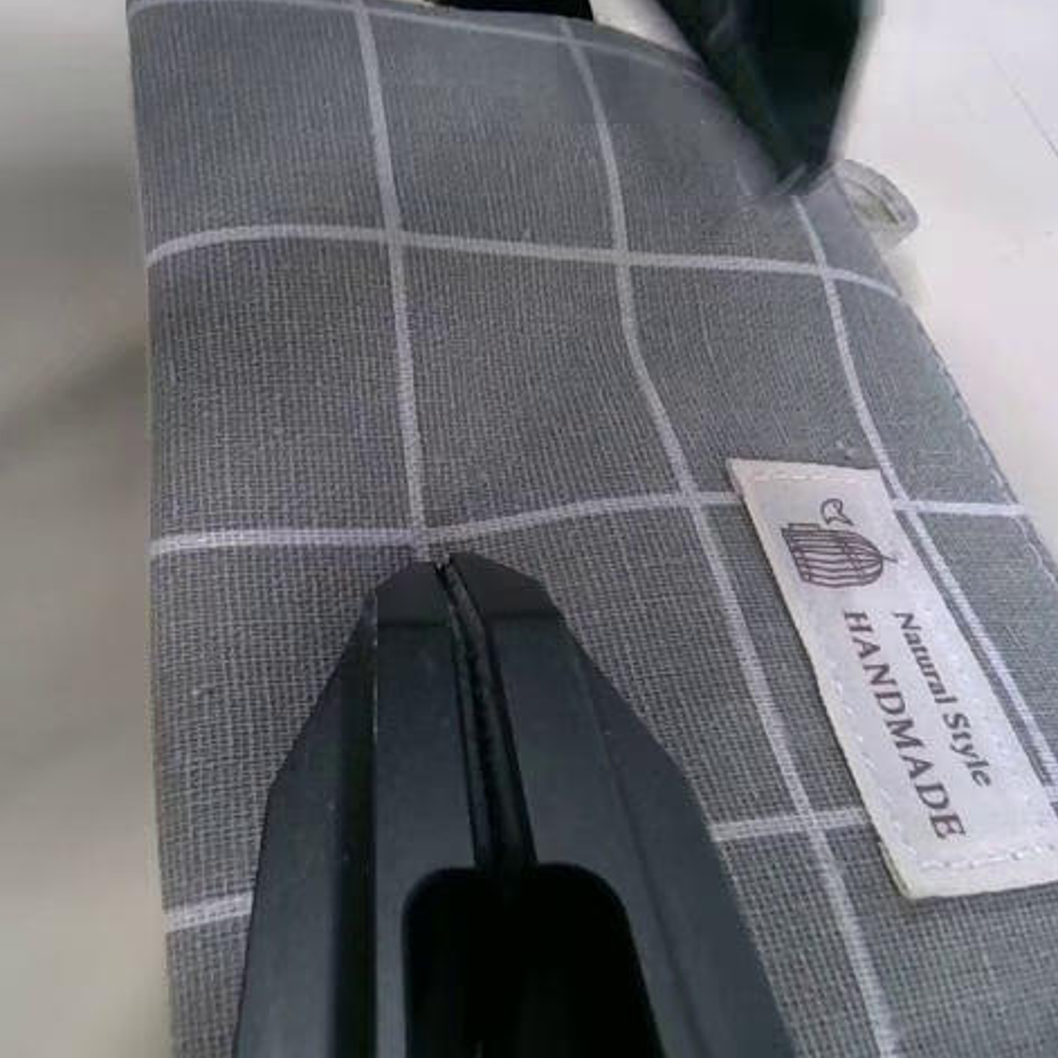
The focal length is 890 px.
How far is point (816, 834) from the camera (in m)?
0.092
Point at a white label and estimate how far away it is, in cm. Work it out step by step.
Location: (879, 666)
Edges: (772, 461), (1001, 891)
Apparent size = √((1001 - 772)² + (891 - 461)²) = 487 px
True size ≈ 5.5 cm
Depth = focal length · true size / apparent size = 890 · 5.5 / 487 = 10.1 cm
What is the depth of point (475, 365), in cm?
11.7
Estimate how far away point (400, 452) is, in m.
0.110
